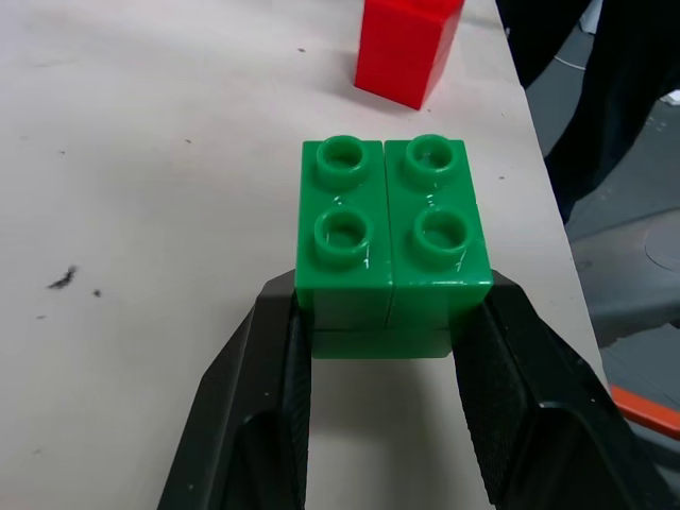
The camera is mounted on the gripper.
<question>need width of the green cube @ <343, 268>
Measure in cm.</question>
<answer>about 1.7 cm</answer>
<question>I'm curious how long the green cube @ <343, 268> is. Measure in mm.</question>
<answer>about 39 mm</answer>
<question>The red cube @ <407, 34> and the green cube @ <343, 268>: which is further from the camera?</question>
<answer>the red cube</answer>
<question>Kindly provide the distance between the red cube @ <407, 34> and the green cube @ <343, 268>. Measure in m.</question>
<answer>about 0.125 m</answer>
